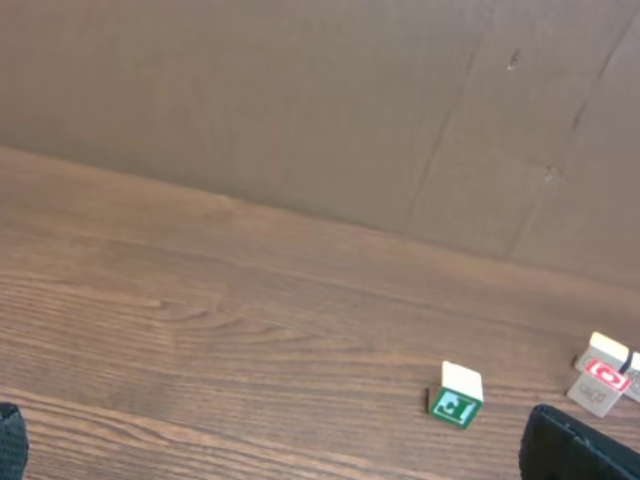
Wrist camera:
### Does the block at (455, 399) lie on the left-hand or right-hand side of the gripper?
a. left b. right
b

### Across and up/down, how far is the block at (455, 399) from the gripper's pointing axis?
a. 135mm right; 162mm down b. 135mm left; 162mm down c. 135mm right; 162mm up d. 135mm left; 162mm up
a

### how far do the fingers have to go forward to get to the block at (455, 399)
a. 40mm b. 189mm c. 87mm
b

